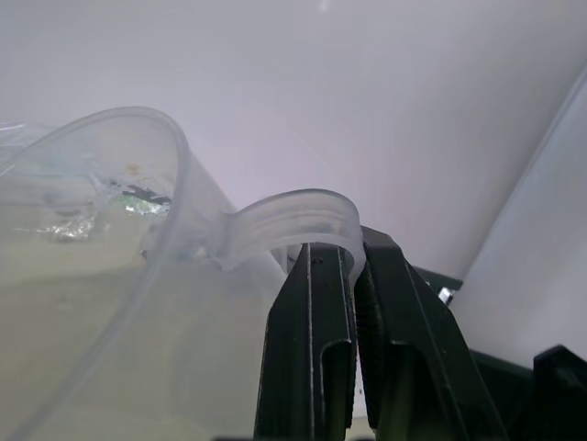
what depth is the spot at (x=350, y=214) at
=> 87 mm
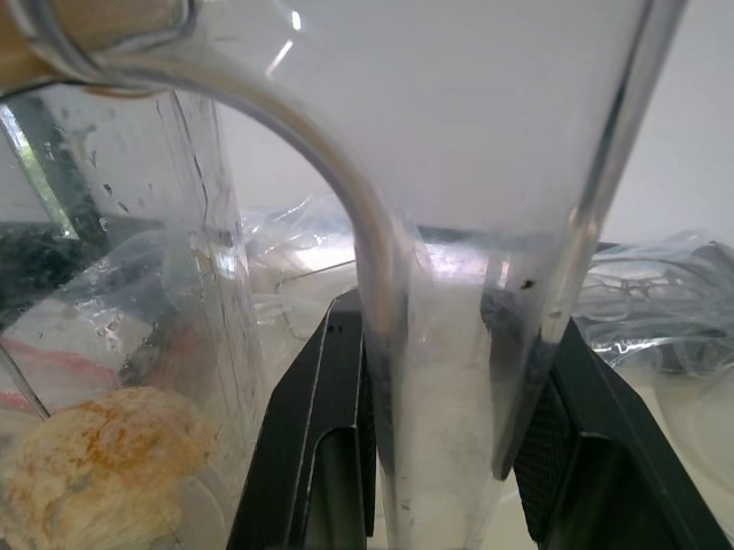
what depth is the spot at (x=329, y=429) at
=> 59 mm
